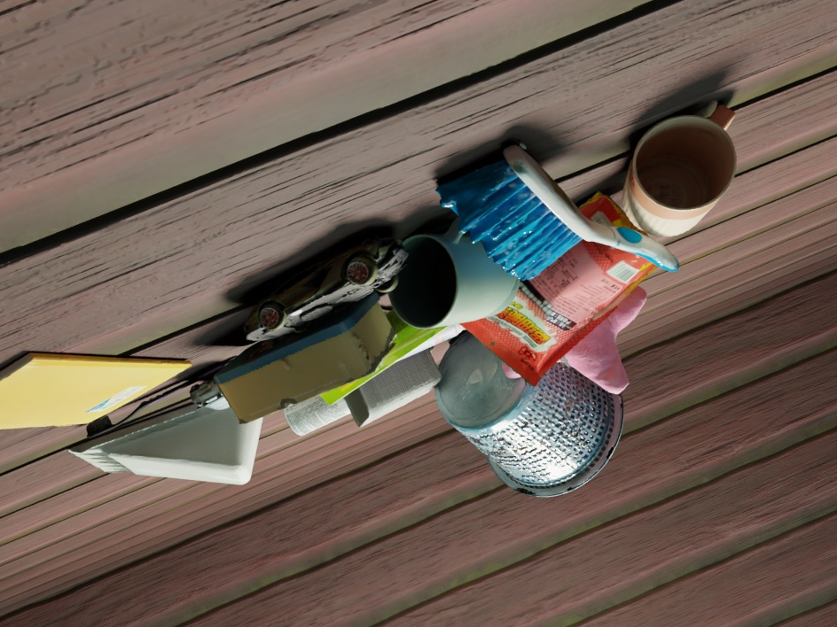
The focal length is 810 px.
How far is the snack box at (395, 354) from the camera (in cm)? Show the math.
Edges: (321, 397), (443, 328)
Real size ≈ 14.5 cm
Apparent size = sqrt((443 - 321)^2 + (397 - 328)^2) = 140 px
Distance from the camera = focal length * real size / apparent size = 810 * 14.5 / 140 = 83.9 cm
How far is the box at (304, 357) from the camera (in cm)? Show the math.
Edges: (224, 397), (390, 323)
Real size ≈ 17.3 cm
Apparent size = sqrt((390 - 224)^2 + (397 - 323)^2) = 182 px
Distance from the camera = focal length * real size / apparent size = 810 * 17.3 / 182 = 77.0 cm
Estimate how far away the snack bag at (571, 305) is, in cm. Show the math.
Edges: (633, 226), (501, 360)
Real size ≈ 20.0 cm
Apparent size = sqrt((633 - 501)^2 + (360 - 226)^2) = 188 px
Distance from the camera = focal length * real size / apparent size = 810 * 20.0 / 188 = 86.2 cm
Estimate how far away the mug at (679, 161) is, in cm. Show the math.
Edges: (726, 106), (636, 227)
Real size ≈ 13.5 cm
Apparent size = sqrt((726 - 636)^2 + (227 - 106)^2) = 151 px
Distance from the camera = focal length * real size / apparent size = 810 * 13.5 / 151 = 72.4 cm
